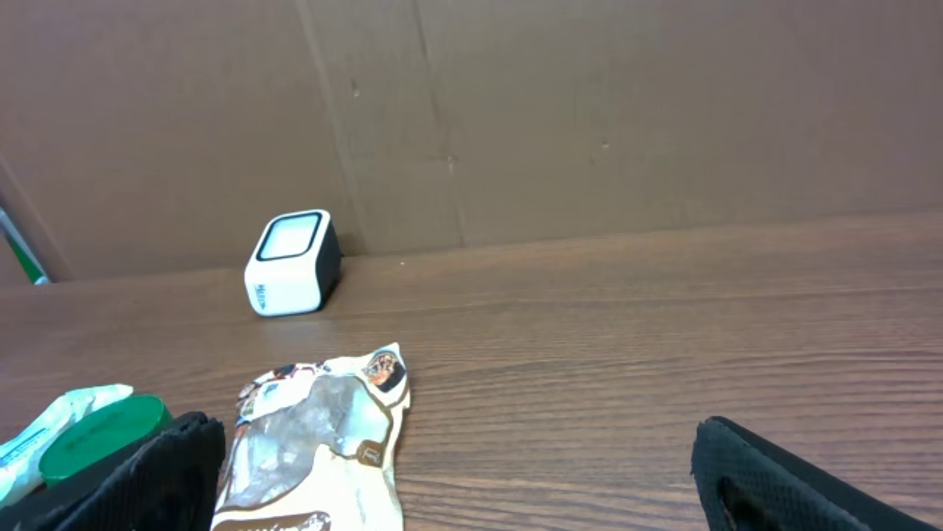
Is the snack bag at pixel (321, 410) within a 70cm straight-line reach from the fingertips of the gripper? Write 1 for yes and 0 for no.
1

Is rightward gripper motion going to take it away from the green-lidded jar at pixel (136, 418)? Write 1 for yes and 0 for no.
1

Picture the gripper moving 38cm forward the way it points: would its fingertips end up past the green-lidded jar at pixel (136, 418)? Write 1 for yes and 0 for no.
1

